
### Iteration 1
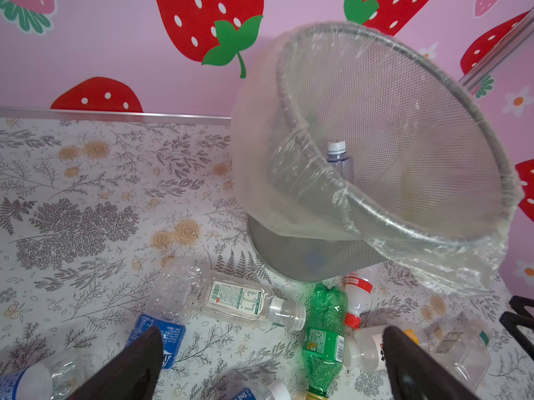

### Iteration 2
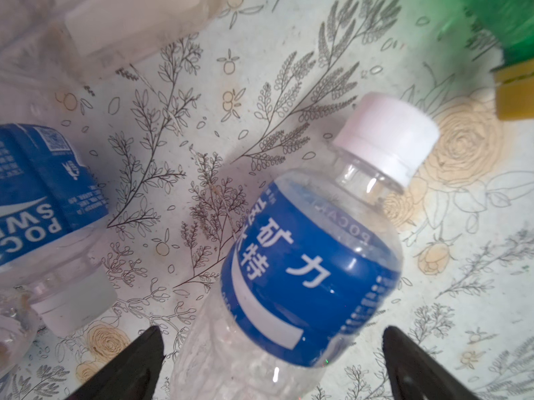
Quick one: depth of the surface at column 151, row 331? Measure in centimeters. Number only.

8.8

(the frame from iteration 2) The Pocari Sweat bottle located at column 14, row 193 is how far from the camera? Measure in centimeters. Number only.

9.6

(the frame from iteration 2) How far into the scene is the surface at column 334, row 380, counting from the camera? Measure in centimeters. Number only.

15.1

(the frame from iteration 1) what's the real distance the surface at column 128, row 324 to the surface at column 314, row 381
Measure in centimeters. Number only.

27.8

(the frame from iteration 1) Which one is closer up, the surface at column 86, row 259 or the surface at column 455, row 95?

surface at column 455, row 95

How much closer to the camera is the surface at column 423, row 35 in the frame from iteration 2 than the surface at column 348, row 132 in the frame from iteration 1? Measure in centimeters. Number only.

28.7

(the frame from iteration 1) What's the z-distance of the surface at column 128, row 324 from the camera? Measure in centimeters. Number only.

32.3

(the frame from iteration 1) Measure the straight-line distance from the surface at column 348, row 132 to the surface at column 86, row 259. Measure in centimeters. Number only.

45.6

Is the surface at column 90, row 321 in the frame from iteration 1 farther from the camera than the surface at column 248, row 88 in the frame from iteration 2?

yes

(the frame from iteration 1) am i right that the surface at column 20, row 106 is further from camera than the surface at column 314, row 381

yes

